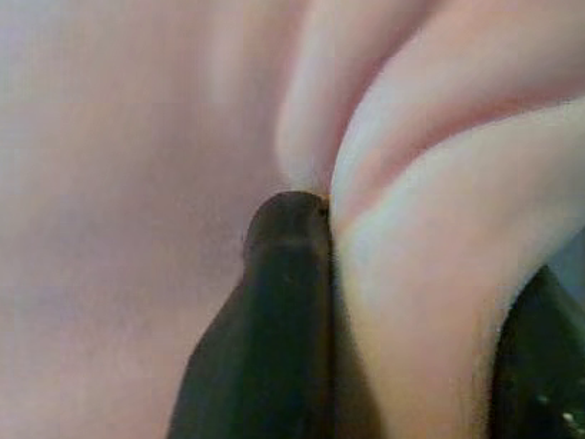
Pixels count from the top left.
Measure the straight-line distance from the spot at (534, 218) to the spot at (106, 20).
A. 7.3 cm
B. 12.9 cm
A.
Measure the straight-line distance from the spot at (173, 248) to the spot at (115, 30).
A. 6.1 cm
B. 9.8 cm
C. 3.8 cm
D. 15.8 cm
C.
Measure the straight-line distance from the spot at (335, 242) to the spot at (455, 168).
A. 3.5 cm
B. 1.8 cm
B.
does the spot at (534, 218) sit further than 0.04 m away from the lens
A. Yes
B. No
A.
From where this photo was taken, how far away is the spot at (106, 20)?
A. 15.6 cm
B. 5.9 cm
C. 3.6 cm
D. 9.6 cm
D.
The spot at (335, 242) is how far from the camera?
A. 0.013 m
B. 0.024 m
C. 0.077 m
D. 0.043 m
C.
